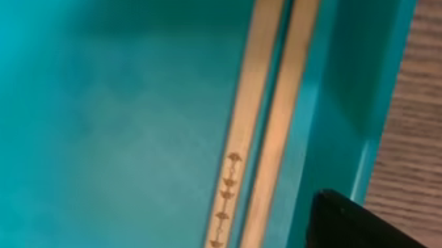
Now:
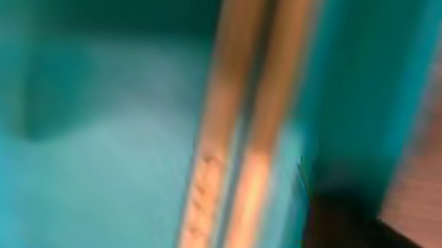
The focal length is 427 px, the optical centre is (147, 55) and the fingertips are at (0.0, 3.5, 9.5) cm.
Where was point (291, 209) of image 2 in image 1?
[299, 199]
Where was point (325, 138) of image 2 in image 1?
[324, 138]
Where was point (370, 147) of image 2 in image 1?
[354, 146]
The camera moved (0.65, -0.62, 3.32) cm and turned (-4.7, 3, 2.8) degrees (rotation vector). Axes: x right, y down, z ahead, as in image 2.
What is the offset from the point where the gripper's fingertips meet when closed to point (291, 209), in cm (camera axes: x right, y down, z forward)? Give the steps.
In image 1: (299, 199)
Lens distortion: small
Without the rotation = (299, 199) rotated by (4.7, -3, -2.8) degrees = (277, 152)
Parallax in y = 152 - 209 = -57 px
Pixels from centre = 152 - 55 = 97 px
Depth = (focal length * move down - pixels from centre * move ahead) / parallax = (427 * (-0.62) - 97 * 3.32) / (-57) = (-264.74 - 322.04) / (-57) = -586.78 / (-57) = 10.3 cm
Right of the camera = (x - centre x) * depth / focal length = (291 - 147) * 10.3 / 427 = 3.5 cm
Down from the camera = (y - centre y) * depth / focal length = (209 - 55) * 10.3 / 427 = 3.7 cm
From the fingertips = (right, down, depth) - fingertips = (3.5, 3.7, 10.3) - (0.0, 3.5, 9.5) = (3.5, 0.2, 0.8) cm
Between the fingers? maybe
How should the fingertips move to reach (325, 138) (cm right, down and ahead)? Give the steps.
In image 1: (324, 138)
Lens distortion: small
Without the rotation = (324, 138) rotated by (4.7, -3, -2.8) degrees = (299, 93)
Parallax in y = 93 - 138 = -45 px
Pixels from centre = 93 - 55 = 38 px
Depth = (focal length * move down - pixels from centre * move ahead) / parallax = (427 * (-0.62) - 38 * 3.32) / (-45) = (-264.74 - 126.16) / (-45) = -390.9 / (-45) = 8.7 cm
Right of the camera = (x - centre x) * depth / focal length = (325 - 147) * 8.7 / 427 = 3.6 cm
Down from the camera = (y - centre y) * depth / focal length = (138 - 55) * 8.7 / 427 = 1.7 cm
From the fingertips = (right, down, depth) - fingertips = (3.6, 1.7, 8.7) - (0.0, 3.5, 9.5) = (3.6, -1.8, -0.8) cm
Between the fingers? no
